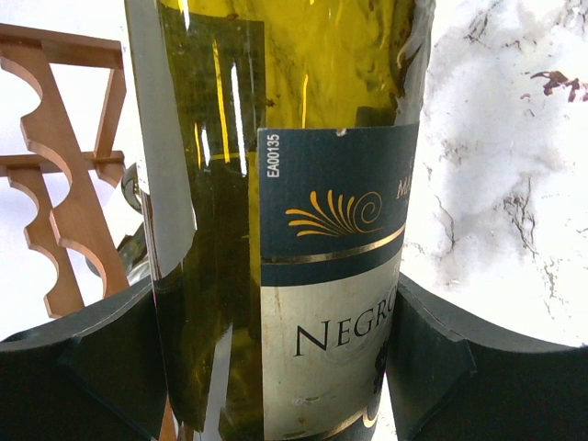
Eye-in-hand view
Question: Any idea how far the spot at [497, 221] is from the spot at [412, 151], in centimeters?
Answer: Roughly 13.4 centimeters

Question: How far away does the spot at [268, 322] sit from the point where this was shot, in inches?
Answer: Roughly 3.1 inches

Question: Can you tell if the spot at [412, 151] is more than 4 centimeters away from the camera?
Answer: Yep

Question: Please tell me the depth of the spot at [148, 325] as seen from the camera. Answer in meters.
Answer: Roughly 0.106 meters

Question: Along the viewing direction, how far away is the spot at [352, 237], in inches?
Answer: Roughly 3.0 inches

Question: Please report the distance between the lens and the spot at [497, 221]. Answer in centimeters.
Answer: Roughly 18.9 centimeters

